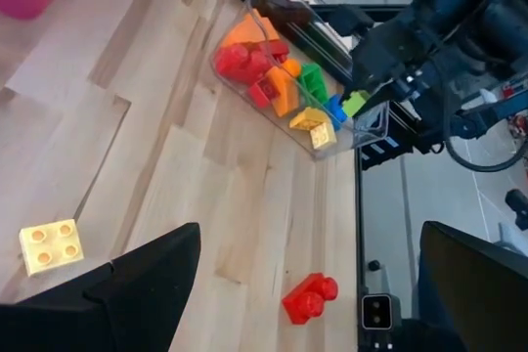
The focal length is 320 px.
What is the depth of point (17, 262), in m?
0.222
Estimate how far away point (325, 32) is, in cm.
61.4
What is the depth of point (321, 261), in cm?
42.7
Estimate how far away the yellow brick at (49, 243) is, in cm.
22.5
